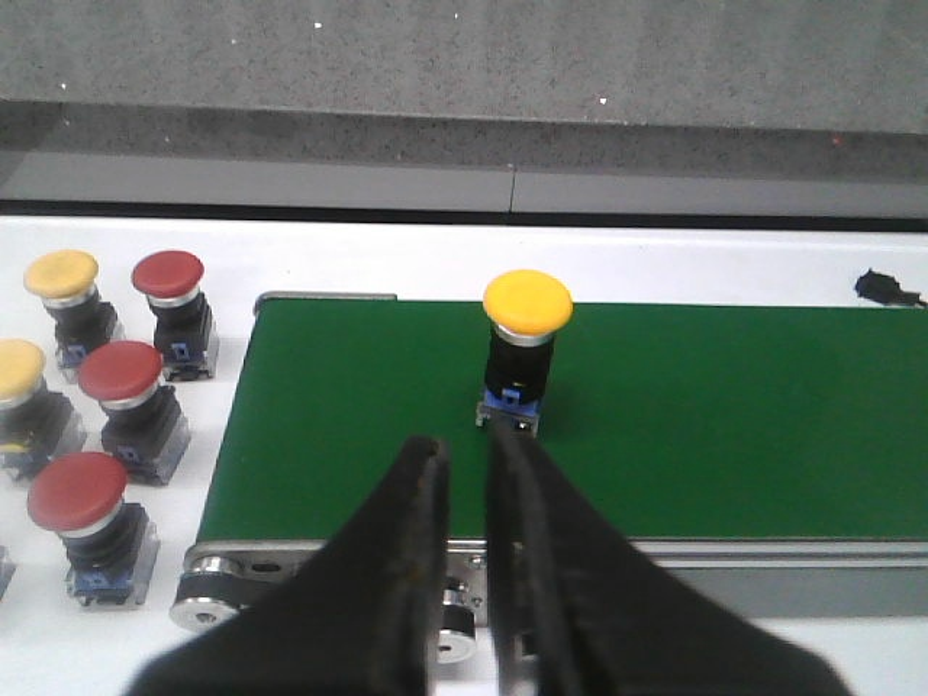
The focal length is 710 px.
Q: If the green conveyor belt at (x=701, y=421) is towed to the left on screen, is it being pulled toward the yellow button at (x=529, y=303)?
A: yes
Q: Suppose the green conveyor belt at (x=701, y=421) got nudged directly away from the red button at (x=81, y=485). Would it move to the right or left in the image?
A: right
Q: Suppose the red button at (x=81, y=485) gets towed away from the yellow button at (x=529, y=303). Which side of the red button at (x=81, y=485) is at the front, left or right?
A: left
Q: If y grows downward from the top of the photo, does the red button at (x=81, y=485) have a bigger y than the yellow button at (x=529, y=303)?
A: yes
